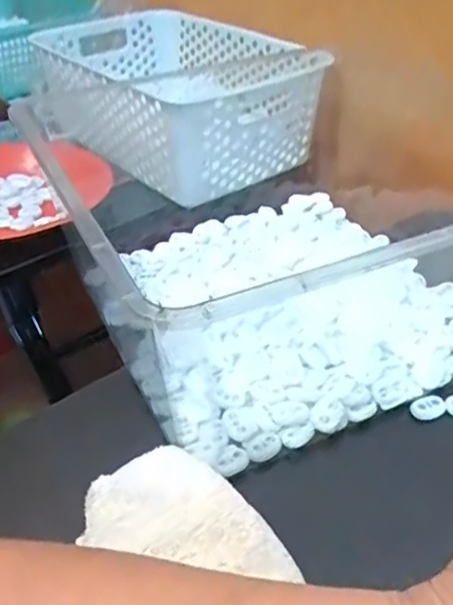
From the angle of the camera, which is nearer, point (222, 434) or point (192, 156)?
point (222, 434)

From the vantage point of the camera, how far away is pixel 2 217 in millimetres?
565

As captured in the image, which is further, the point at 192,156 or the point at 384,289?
the point at 192,156

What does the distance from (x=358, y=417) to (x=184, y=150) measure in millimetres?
312

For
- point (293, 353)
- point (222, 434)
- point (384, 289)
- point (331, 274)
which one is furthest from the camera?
point (384, 289)

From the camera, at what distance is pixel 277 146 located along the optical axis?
0.644 meters

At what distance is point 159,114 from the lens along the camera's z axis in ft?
1.815

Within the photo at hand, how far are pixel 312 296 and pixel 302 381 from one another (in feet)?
0.282

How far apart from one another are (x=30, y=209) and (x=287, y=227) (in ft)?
0.795

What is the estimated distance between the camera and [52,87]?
28.65 inches

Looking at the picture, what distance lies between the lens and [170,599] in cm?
21.7

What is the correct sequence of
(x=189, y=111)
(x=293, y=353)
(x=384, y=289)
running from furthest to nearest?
(x=189, y=111), (x=384, y=289), (x=293, y=353)

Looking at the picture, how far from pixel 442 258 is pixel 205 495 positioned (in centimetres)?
29.4

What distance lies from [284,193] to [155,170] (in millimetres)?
131

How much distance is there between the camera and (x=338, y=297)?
45.2 centimetres

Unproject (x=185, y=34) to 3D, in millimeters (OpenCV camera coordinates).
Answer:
(-52, -345, 787)

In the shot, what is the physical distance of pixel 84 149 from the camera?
25.24 inches

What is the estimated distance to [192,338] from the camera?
1.330 ft

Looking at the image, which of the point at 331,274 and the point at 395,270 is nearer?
the point at 331,274

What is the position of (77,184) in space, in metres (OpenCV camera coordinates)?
(-0.166, -0.131, 0.675)

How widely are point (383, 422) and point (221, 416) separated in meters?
0.100

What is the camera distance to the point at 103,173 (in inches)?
27.28

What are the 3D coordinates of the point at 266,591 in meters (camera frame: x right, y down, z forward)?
(0.014, 0.104, 0.217)
